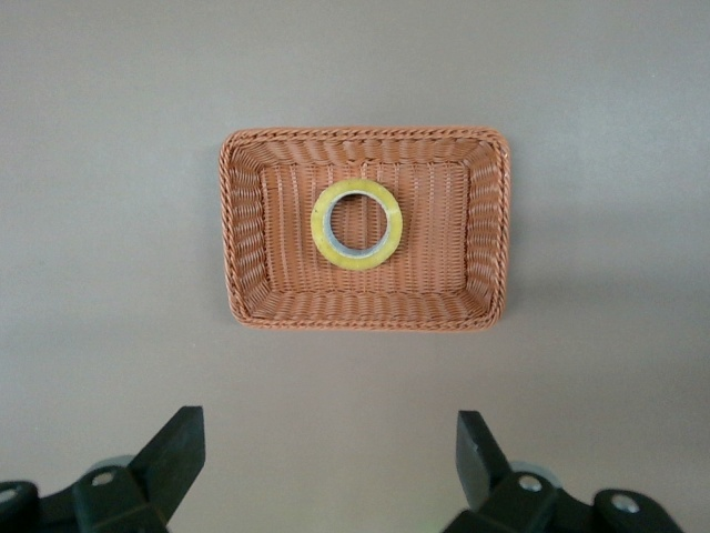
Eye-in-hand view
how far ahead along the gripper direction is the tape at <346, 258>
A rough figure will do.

Projected onto the approach axis, the distance from the fingertips to the tape at <346, 258> comes to 38 centimeters.

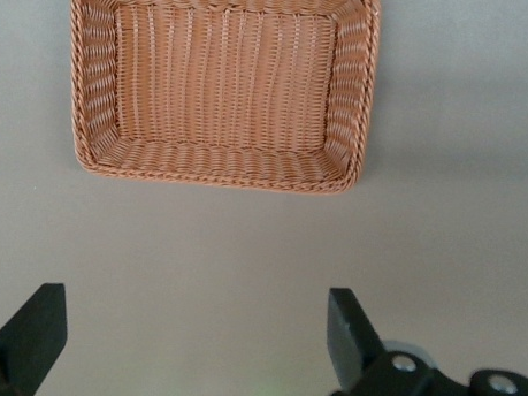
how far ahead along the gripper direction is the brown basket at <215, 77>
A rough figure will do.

Projected onto the approach axis, the distance from the fingertips to the brown basket at <215, 77> comes to 42 centimeters.

